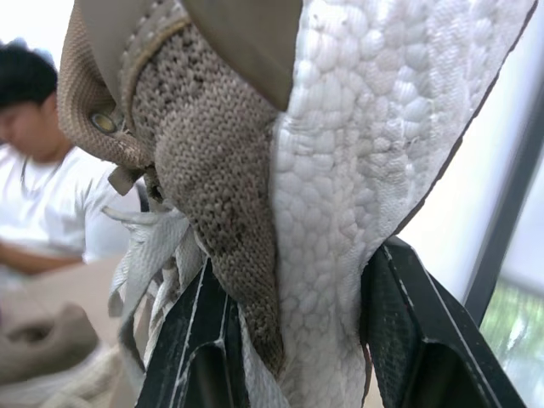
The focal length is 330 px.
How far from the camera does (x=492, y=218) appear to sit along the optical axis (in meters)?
0.62

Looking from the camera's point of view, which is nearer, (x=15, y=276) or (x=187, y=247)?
(x=187, y=247)

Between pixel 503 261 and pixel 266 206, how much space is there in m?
0.73

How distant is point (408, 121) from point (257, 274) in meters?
0.04

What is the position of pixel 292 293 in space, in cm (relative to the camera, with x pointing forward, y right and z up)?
(6.7, 0.5, -1.8)

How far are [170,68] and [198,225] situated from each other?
0.03m

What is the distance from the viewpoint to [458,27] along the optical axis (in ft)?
0.19

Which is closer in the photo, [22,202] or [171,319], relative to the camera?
[171,319]

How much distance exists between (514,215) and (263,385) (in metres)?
0.71

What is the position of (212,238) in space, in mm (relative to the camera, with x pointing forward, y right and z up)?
(60, -11, -6)

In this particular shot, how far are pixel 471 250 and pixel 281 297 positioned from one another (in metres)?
0.70

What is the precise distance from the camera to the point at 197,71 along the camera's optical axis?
0.06 m

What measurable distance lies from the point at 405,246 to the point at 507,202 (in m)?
0.67

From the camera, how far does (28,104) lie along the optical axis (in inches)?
34.91

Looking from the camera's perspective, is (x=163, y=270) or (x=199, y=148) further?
(x=163, y=270)

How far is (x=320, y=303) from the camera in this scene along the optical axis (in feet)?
0.23

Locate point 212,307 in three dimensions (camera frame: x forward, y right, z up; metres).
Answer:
(0.062, -0.011, -0.019)

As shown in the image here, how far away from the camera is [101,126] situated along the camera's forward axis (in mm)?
76

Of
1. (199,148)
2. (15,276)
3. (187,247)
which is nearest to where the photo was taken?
(199,148)

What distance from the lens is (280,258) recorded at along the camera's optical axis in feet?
0.21

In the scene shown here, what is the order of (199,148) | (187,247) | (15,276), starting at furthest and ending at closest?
(15,276) > (187,247) > (199,148)

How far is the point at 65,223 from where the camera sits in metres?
0.88

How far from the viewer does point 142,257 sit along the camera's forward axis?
7.9cm
